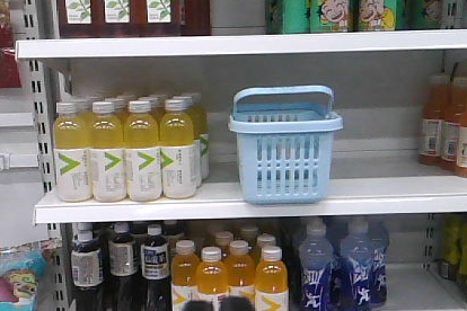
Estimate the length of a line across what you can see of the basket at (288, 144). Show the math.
Real span ≈ 16.6 cm
Opposite edges: (237, 146), (333, 143)
Span in pixels = √((333 - 237)² + (146 - 143)²) = 96 px
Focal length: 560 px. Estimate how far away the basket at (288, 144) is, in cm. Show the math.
Distance from the camera = focal length · real span / span in pixels = 560 · 16.6 / 96 = 96.8 cm
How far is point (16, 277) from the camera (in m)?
1.19
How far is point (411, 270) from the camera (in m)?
1.40
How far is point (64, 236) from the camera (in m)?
1.35
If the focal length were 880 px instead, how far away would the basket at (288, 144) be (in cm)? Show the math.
Distance from the camera = focal length · real span / span in pixels = 880 · 16.6 / 96 = 152.2 cm
